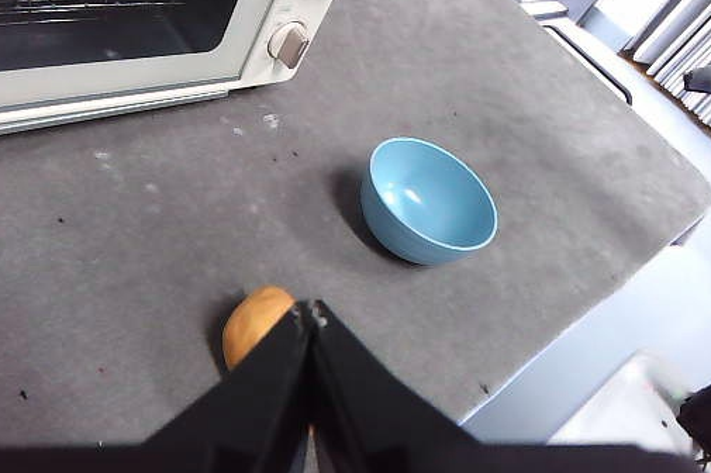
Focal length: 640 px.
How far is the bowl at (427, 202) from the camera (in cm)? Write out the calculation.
True size: about 11.7 cm
Edges: (392, 138), (453, 259)
Apparent size = sqrt((453 - 392)^2 + (259 - 138)^2) = 136 px
Depth = focal length * true size / apparent size = 640 * 11.7 / 136 = 55.1 cm
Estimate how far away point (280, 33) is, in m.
0.53
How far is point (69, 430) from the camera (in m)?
0.35
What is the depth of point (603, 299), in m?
0.62
